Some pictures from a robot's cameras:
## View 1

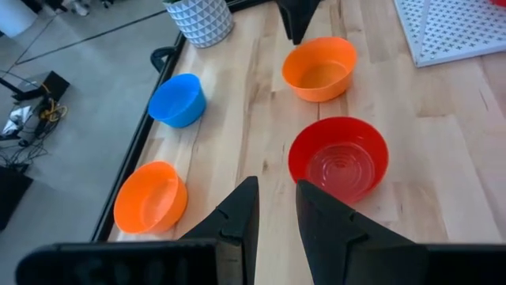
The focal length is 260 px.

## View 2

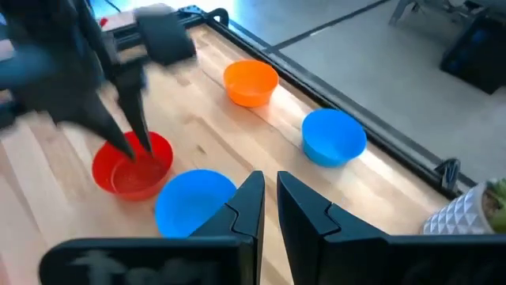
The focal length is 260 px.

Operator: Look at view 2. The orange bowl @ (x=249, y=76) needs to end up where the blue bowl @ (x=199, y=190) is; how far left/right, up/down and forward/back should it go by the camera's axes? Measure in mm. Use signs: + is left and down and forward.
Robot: 75, 224, -204
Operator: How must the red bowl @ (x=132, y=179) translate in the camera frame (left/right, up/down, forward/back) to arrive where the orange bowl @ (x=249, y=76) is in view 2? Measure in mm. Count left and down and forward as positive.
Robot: -193, -212, 172
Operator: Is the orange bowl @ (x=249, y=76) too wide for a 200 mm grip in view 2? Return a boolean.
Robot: False
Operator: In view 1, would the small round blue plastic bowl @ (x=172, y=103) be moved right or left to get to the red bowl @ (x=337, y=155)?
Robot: right
